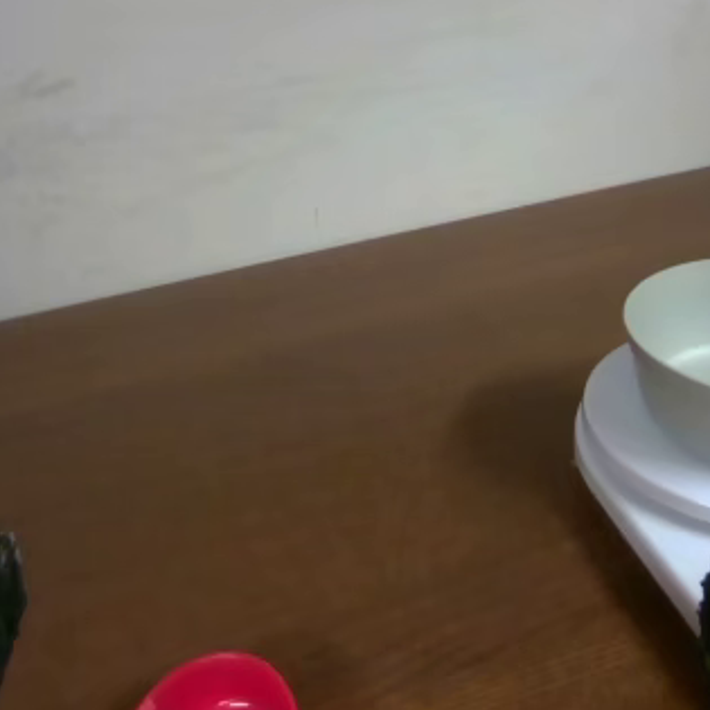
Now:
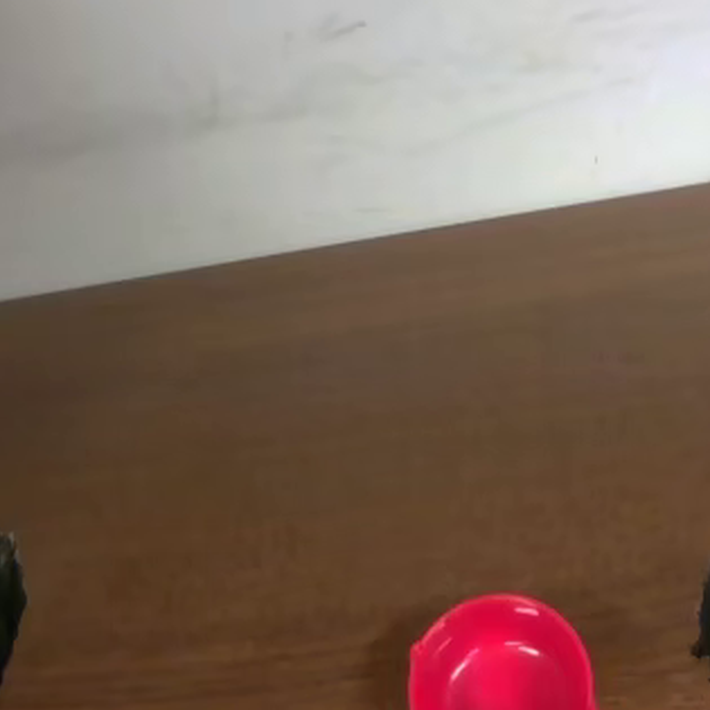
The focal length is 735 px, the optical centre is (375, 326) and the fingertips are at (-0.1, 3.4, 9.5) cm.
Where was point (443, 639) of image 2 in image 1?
out of view
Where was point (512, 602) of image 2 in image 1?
[226, 660]
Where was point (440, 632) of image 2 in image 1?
[154, 709]
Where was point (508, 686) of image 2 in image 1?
out of view
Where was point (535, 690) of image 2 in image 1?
out of view
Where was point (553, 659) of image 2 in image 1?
[267, 708]
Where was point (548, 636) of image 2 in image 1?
[261, 688]
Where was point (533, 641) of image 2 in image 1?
[246, 695]
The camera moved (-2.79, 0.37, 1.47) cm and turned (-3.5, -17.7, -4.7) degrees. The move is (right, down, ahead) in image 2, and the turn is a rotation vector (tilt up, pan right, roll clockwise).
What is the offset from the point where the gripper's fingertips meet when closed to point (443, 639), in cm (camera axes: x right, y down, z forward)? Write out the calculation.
In image 1: out of view, so can't triangulate
Depth by eye ≈ 25.1 cm
Right of the camera = (x − centre x) × depth / focal length = (443 − 375) × 25.1 / 735 = 2.3 cm
Down from the camera = (y − centre y) × depth / focal length = (639 − 326) × 25.1 / 735 = 10.7 cm
From the fingertips = (right, down, depth) − fingertips = (2.3, 10.7, 25.1) − (-0.1, 3.4, 9.5) = (2.4, 7.3, 15.6) cm
Between the fingers? no
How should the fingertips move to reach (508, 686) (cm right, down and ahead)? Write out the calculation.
In image 1: out of view, so can't triangulate
Depth by eye ≈ 24.9 cm
Right of the camera = (x − centre x) × depth / focal length = (508 − 375) × 24.9 / 735 = 4.5 cm
Down from the camera = (y − centre y) × depth / focal length = (686 − 326) × 24.9 / 735 = 12.2 cm
From the fingertips = (right, down, depth) − fingertips = (4.5, 12.2, 24.9) − (-0.1, 3.4, 9.5) = (4.6, 8.8, 15.4) cm
Between the fingers? no
